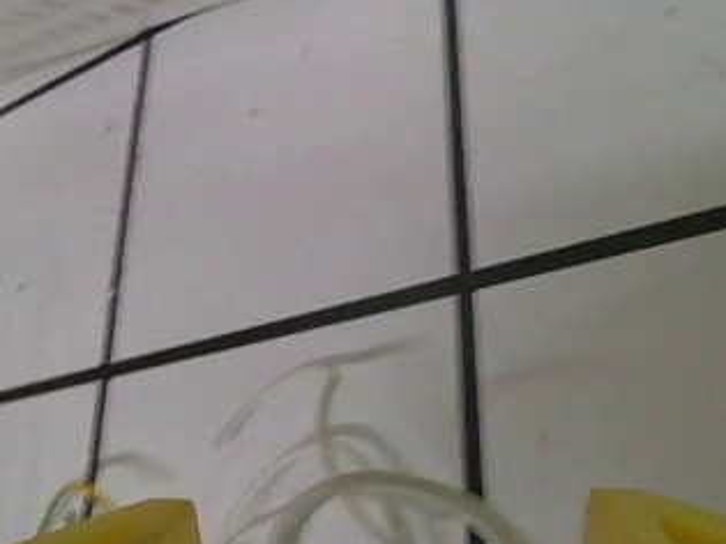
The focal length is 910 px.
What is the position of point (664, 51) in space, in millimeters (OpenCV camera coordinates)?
(53, -38, 156)

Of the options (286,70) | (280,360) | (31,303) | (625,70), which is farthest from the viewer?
(31,303)

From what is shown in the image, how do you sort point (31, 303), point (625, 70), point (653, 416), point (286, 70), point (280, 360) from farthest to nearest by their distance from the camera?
point (31, 303) → point (286, 70) → point (280, 360) → point (625, 70) → point (653, 416)

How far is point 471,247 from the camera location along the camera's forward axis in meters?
0.168

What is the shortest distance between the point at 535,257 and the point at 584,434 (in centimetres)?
3.2

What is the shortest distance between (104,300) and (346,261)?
0.253 ft

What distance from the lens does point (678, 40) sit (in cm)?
15.5

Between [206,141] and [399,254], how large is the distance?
0.239 feet

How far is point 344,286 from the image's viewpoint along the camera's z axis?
18.4cm

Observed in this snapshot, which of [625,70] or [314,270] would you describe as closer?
[625,70]

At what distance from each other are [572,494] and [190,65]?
0.155 metres

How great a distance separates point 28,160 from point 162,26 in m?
0.061

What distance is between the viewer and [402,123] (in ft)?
0.617

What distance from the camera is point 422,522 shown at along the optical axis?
0.157 meters

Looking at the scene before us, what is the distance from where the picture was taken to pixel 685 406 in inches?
5.35

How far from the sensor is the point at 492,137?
173 mm

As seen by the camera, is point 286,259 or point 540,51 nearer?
point 540,51

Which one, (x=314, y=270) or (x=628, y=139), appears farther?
(x=314, y=270)

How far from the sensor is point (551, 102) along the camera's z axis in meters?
0.167

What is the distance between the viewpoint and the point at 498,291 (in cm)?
16.1

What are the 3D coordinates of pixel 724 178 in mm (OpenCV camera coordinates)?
(57, -15, 143)

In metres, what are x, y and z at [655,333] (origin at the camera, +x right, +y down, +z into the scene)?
(0.046, 0.009, 0.142)
